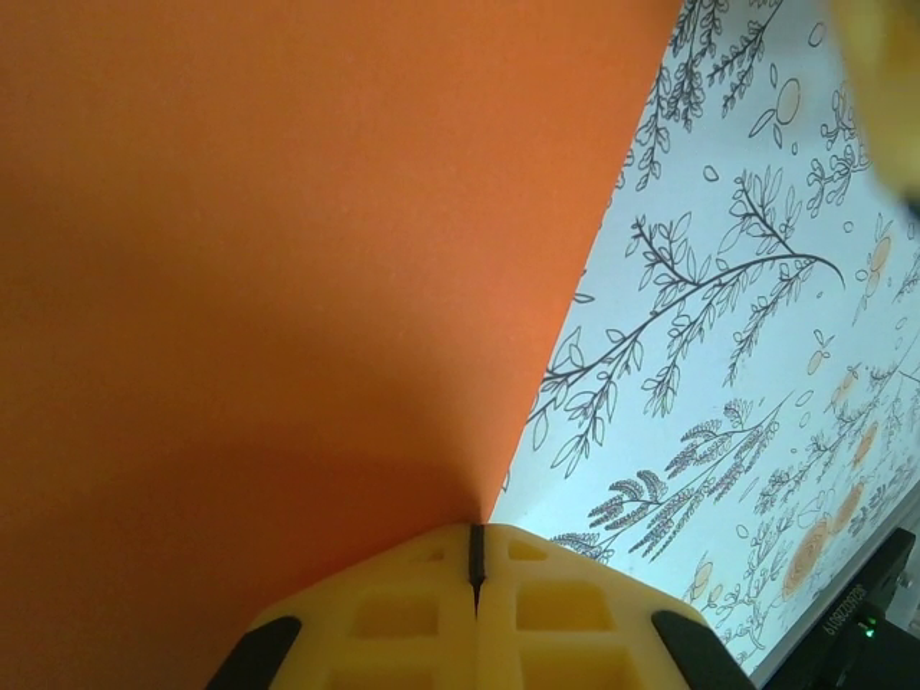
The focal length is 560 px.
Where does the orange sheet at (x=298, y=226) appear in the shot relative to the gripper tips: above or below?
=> above
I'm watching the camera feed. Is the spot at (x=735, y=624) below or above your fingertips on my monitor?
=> below
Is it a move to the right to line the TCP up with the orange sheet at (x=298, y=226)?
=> no
